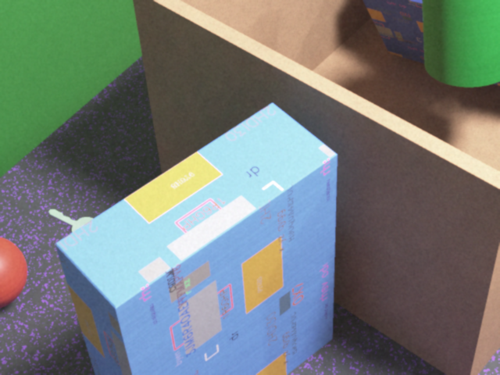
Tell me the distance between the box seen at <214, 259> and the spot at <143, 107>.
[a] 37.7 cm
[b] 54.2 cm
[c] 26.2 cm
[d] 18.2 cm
[a] 37.7 cm
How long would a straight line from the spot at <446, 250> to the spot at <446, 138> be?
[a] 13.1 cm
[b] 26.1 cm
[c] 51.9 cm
[b] 26.1 cm
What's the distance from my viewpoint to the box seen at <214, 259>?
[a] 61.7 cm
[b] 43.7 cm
[a] 61.7 cm
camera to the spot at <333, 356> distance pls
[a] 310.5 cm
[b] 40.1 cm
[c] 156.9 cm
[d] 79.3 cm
[d] 79.3 cm
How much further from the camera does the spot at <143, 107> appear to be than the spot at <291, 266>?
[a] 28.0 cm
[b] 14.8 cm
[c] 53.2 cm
[a] 28.0 cm
